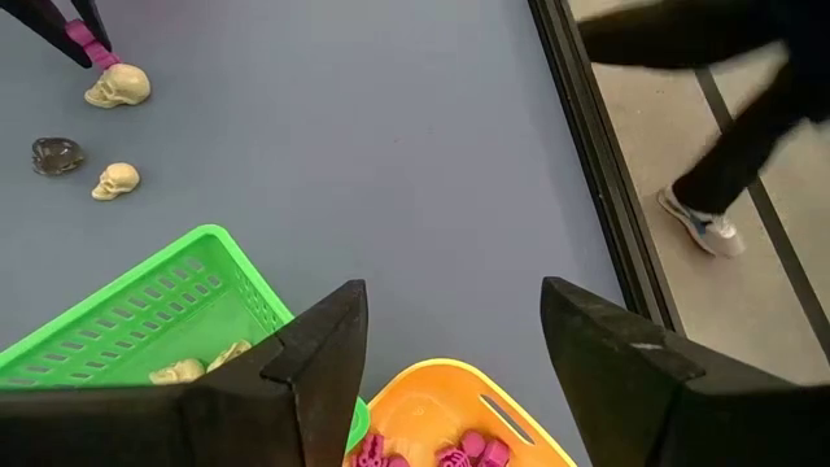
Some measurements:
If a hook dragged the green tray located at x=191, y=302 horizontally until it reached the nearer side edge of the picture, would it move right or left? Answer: left
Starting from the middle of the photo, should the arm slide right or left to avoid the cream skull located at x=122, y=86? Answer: right
